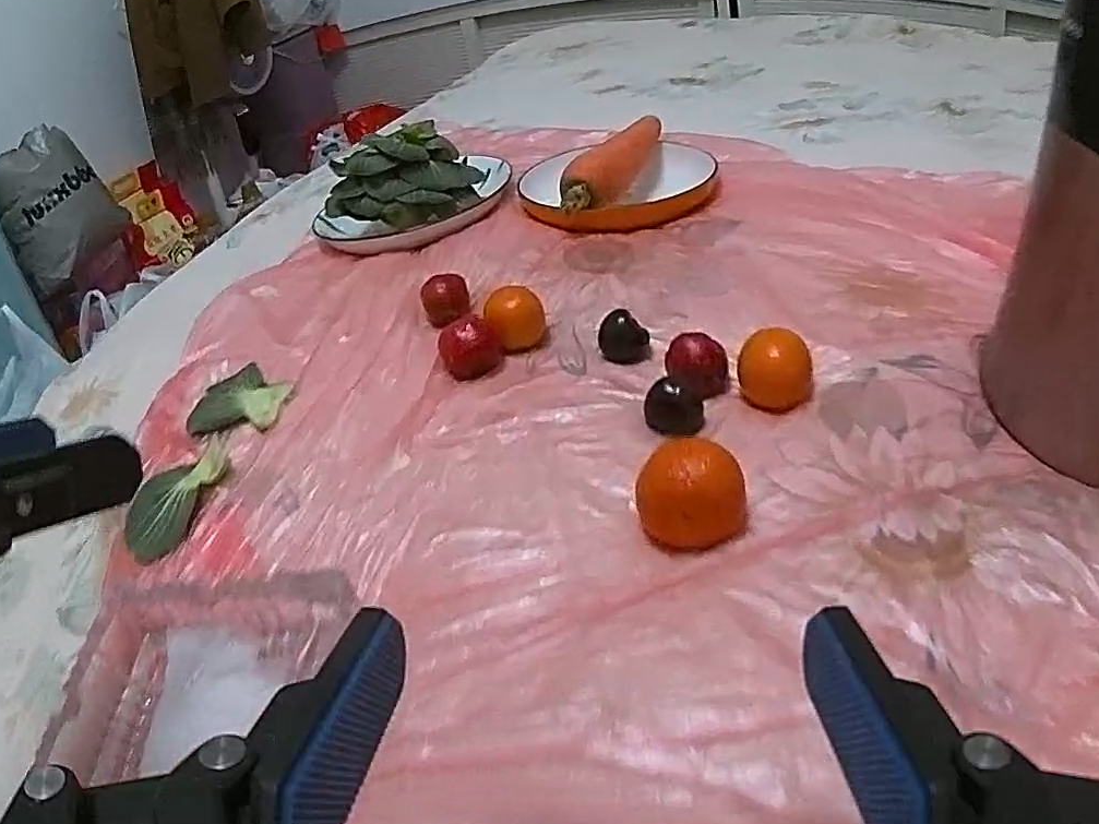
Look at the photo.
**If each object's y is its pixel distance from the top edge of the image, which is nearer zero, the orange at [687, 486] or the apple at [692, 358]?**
the apple

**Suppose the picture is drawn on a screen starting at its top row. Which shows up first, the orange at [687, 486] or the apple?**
the apple

